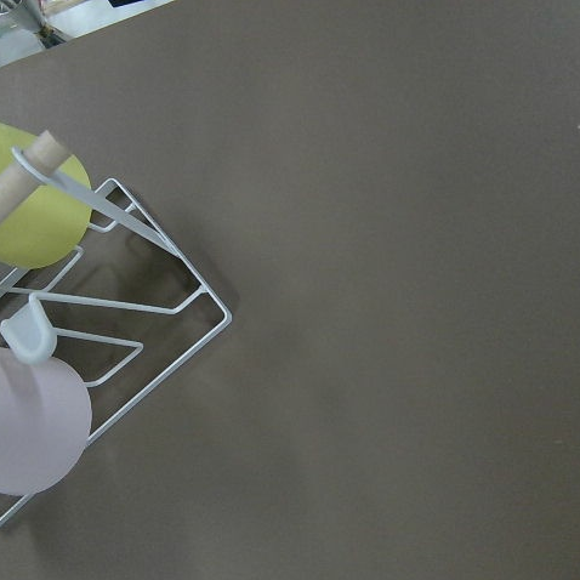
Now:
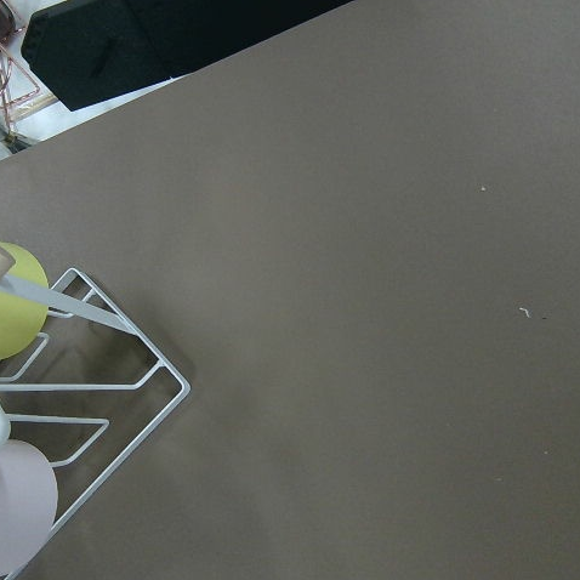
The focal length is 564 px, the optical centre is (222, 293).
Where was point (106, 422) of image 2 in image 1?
[140, 346]
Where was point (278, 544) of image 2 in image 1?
[314, 486]
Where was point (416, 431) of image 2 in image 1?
[475, 383]
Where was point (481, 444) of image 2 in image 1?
[543, 403]
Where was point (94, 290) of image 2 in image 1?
[134, 204]
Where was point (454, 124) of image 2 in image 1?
[555, 50]
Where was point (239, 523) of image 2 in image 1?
[274, 461]
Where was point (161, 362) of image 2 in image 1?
[204, 288]
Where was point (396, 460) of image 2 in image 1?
[449, 412]
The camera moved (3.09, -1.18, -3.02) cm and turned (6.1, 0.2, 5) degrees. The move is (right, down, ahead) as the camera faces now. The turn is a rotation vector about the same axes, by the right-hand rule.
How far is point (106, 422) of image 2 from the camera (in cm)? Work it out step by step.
Match in image 1: (140, 346)
Lens distortion: small
With the camera's turn undone = (140, 346) rotated by (-6.1, -0.2, -5) degrees = (144, 415)
Disparity in x = 144 − 106 = 38 px
Pixels from centre = 144 − 222 = -78 px
Depth = (focal length × move right − pixels from centre × move ahead) / disparity = (564 × 3.09 − (-78) × (-3.02)) / 38 = (1742.76 − 235.56) / 38 = 1507.2 / 38 = 39.7 cm
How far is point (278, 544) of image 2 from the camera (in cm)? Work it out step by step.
Match in image 1: (314, 486)
Lens distortion: small
With the camera's turn undone = (314, 486) rotated by (-6.1, -0.2, -5) degrees = (336, 546)
Disparity in x = 336 − 278 = 58 px
Pixels from centre = 336 − 222 = 114 px
Depth = (focal length × move right − pixels from centre × move ahead) / disparity = (564 × 3.09 − 114 × (-3.02)) / 58 = (1742.76 − (-344.28)) / 58 = 2087.04 / 58 = 36.0 cm
